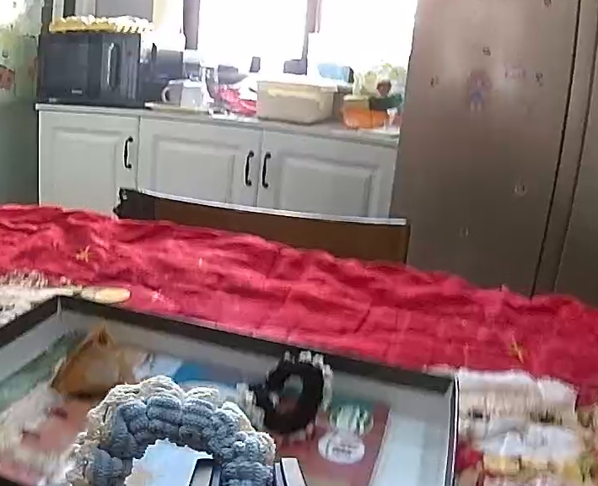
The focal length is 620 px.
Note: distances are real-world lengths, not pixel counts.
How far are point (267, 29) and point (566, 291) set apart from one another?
153.5 cm

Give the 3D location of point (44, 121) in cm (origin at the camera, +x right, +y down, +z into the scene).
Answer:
(-94.6, -48.0, 221.2)

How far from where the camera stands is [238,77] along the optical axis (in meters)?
2.32

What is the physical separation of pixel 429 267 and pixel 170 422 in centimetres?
145.3

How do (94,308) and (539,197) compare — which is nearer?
(94,308)

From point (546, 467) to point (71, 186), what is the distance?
2.13 metres

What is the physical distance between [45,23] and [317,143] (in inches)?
49.86

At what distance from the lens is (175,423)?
0.461 feet

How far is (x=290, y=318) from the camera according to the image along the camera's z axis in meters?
0.58

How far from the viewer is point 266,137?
1.99 m

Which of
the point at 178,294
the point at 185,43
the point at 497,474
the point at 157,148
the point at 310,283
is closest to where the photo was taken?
the point at 497,474

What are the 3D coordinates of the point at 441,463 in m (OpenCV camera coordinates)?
(0.090, 0.134, 0.367)

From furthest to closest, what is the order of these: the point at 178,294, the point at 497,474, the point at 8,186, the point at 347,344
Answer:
the point at 8,186
the point at 178,294
the point at 347,344
the point at 497,474

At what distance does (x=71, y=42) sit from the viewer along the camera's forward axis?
213.3 centimetres

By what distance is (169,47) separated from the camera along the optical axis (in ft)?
7.32

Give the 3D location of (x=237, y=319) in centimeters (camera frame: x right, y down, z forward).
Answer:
(-5.6, 6.9, 57.1)

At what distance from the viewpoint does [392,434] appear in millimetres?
402

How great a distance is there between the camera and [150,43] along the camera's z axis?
82.68 inches

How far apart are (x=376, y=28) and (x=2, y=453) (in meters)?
2.17

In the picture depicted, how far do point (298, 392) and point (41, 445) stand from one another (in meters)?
0.18

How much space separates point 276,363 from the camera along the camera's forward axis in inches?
17.68

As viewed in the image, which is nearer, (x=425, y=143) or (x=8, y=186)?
(x=425, y=143)
